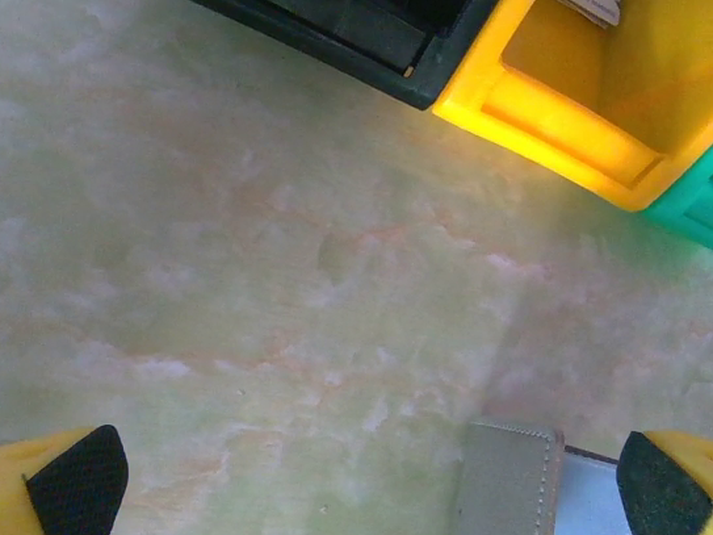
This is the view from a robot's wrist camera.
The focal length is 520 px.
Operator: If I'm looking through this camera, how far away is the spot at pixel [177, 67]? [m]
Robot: 0.190 metres
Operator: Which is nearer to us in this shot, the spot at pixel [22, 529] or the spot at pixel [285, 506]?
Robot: the spot at pixel [22, 529]
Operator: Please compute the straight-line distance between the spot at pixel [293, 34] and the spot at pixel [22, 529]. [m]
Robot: 0.161 metres
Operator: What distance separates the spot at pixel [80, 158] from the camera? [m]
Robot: 0.174 metres
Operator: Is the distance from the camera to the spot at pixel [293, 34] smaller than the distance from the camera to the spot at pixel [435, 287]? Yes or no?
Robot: yes
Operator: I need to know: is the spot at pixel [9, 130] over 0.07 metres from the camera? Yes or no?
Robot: yes
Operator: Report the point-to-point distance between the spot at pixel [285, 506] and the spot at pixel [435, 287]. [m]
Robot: 0.105 metres
